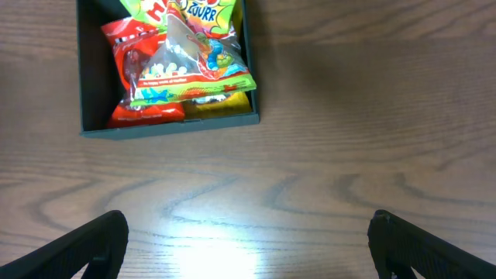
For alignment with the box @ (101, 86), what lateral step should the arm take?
Estimate: 18.4cm to the left.
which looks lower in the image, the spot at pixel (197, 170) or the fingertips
In the image, the fingertips appear lower than the spot at pixel (197, 170).
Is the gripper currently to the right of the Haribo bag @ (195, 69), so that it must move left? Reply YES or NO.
YES
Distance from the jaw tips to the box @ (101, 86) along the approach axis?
The box @ (101, 86) is 24.1cm ahead.
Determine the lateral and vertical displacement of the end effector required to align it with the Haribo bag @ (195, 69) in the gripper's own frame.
Move the gripper 5.1cm to the left and 2.9cm up.
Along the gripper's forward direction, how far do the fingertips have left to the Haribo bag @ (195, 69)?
Roughly 18.6cm ahead of the tips.
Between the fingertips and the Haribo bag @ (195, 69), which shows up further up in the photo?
In the photo, the Haribo bag @ (195, 69) appears further up.
